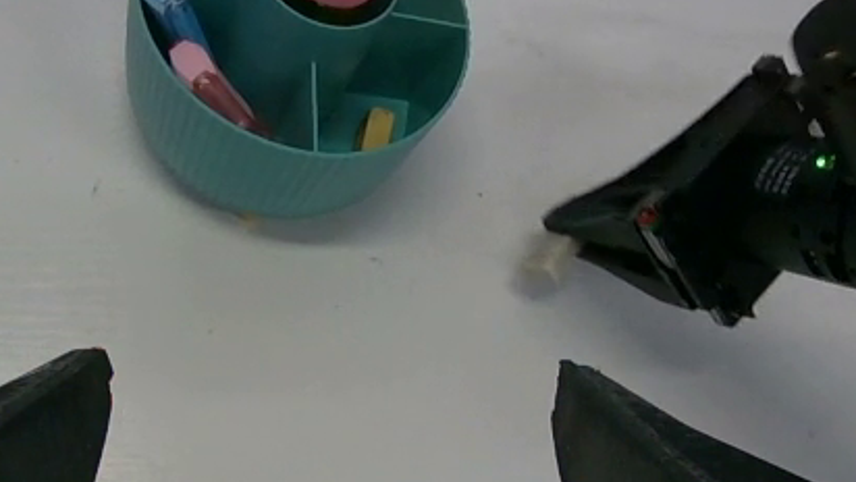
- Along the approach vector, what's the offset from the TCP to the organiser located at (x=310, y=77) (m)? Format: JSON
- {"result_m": 0.197}
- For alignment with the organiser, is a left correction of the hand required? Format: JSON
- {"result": true}
